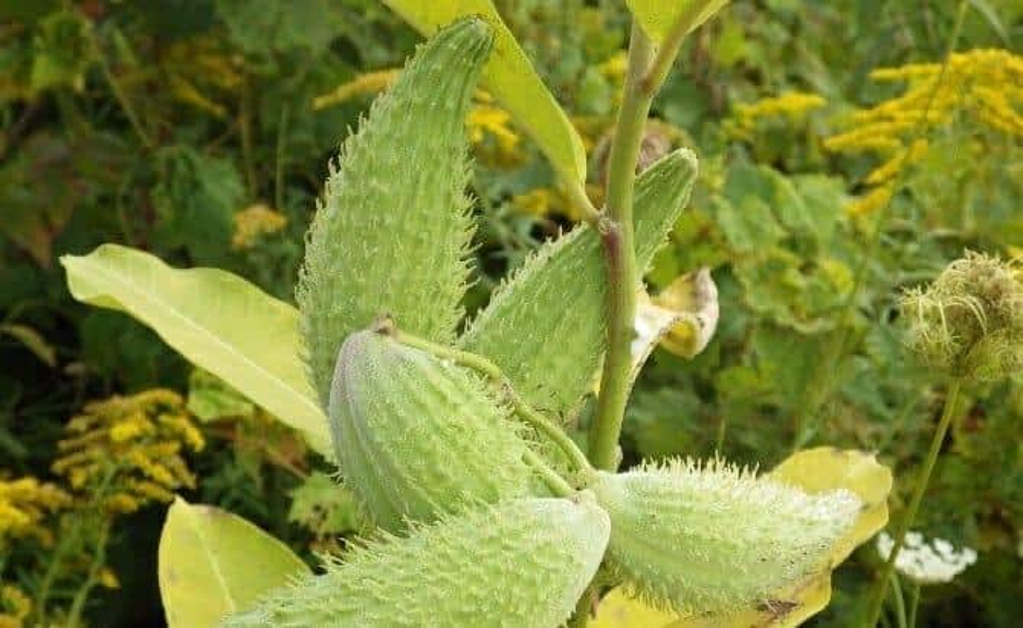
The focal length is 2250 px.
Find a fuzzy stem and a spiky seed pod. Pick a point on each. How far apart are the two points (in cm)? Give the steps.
Fuzzy stem: pixel (620, 252), depth ~ 55.6 cm
Spiky seed pod: pixel (397, 208), depth ~ 52.7 cm
Difference in the image plane ~ 5.4 cm
Depth difference = 55.6 - 52.7 = 2.9 cm
Total distance = sqrt(difference in the image plane**2 + depth difference**2) = sqrt(5.4**2 + 2.9**2) = 6.1 cm
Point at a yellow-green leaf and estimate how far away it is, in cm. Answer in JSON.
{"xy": [211, 327], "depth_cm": 68.6}
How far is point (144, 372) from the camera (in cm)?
94.3
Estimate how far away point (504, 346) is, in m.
0.550
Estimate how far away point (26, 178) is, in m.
0.945
